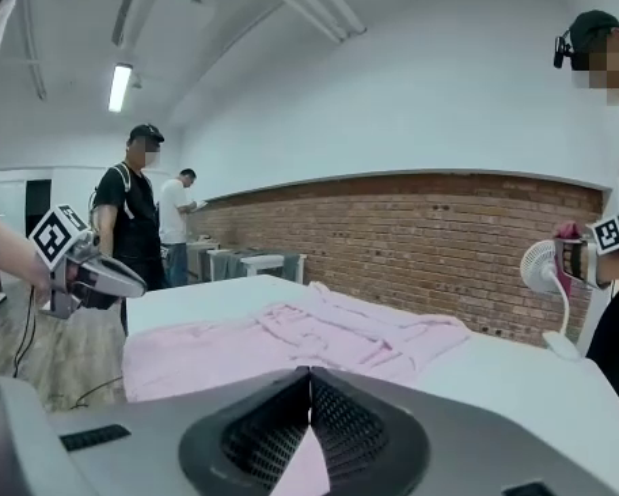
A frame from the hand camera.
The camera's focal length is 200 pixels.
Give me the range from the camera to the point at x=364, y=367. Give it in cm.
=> The point at x=364, y=367 sits about 28.8 cm away.
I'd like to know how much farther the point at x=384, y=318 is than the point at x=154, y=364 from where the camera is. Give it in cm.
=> My estimate is 22.5 cm.
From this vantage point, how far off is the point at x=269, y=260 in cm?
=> Close to 153.5 cm.
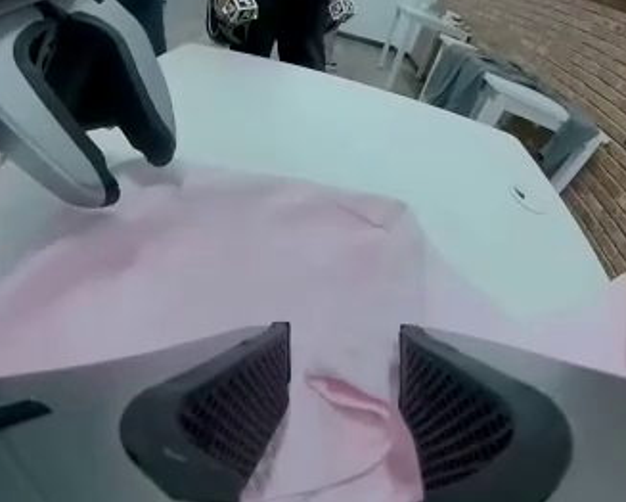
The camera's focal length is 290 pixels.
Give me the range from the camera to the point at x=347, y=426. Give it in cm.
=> The point at x=347, y=426 sits about 13.5 cm away.
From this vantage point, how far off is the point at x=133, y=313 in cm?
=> Close to 15.2 cm.
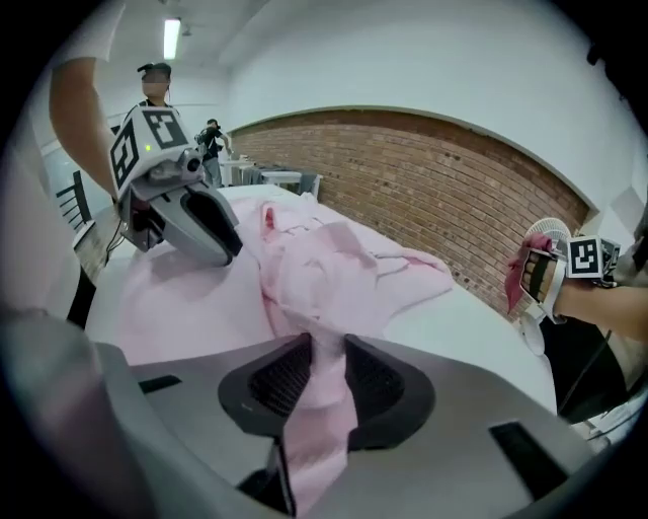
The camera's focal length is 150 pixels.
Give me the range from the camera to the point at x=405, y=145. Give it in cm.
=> The point at x=405, y=145 sits about 97.7 cm away.
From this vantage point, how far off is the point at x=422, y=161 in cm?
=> Close to 94.5 cm.
